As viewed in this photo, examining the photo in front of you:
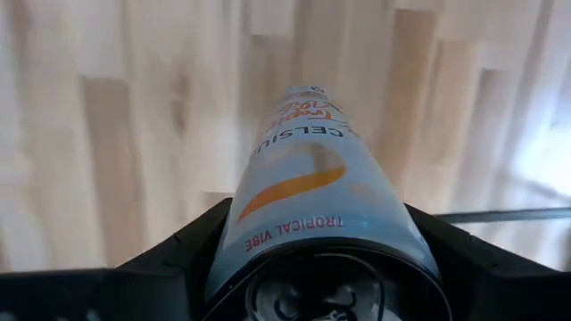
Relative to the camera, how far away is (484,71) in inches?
10.64

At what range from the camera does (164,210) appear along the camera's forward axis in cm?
28.0

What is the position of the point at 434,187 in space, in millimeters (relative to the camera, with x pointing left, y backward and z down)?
(-150, -300, 28)

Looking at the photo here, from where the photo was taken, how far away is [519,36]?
0.866ft

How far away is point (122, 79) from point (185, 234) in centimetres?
22.2

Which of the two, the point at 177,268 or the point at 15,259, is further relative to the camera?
the point at 15,259

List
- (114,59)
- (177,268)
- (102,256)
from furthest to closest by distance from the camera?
(102,256) → (114,59) → (177,268)

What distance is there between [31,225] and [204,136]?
0.187 m

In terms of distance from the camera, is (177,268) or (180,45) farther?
(180,45)

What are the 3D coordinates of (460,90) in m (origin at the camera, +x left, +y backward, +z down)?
(-0.162, -0.274, -0.067)

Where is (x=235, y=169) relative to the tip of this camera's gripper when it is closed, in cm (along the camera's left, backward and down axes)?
(6.2, -16.6, -1.0)

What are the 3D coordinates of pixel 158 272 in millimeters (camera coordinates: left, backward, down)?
(26, -56, 22)

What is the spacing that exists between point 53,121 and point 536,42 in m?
0.442

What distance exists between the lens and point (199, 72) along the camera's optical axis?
0.814 ft

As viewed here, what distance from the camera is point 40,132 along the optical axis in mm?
249

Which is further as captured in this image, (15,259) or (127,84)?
(15,259)

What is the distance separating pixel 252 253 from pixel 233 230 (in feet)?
0.037

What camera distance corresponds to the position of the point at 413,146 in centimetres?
28.5

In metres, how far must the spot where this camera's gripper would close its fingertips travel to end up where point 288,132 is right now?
0.031

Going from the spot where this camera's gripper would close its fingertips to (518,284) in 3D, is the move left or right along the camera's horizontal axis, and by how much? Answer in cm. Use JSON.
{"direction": "right", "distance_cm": 3.0}

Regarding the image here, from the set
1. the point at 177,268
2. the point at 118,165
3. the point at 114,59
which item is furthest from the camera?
the point at 118,165

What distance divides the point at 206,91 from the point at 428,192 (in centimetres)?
24.2

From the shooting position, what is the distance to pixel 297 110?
132mm

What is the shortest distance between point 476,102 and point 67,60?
1.208 feet

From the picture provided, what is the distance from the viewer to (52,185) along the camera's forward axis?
263 millimetres

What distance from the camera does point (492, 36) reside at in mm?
262

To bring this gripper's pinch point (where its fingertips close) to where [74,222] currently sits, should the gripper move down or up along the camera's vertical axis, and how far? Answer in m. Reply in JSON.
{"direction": "down", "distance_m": 0.041}
